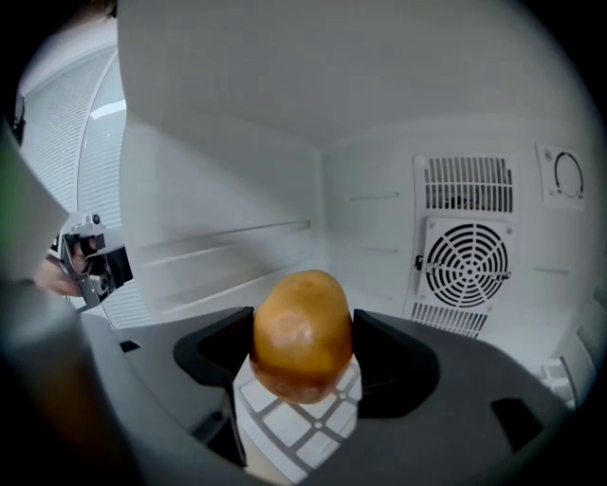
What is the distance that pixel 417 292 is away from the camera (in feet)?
0.409

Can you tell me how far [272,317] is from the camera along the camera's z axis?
2.80 inches

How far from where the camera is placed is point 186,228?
0.295 ft

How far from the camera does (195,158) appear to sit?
0.280 feet

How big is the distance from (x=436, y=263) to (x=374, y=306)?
0.093 meters

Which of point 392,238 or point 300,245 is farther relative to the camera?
point 300,245

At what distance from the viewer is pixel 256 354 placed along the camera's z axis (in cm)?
6.9

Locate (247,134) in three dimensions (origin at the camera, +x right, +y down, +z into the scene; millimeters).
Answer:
(-51, -97, 106)

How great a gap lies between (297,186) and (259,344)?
153 mm

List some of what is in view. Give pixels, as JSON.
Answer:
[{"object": "round fan grille", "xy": [464, 266]}]

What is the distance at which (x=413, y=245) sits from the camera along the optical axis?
12.4 cm

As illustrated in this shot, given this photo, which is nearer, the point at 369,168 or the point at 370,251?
the point at 369,168

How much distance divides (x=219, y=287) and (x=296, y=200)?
0.120m

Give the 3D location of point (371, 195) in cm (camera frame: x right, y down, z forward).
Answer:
(7.3, -5.1, 14.3)

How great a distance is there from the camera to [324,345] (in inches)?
2.50

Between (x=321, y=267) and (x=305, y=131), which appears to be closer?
(x=305, y=131)

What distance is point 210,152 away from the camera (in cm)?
9.1

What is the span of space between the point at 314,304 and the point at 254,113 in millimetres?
146
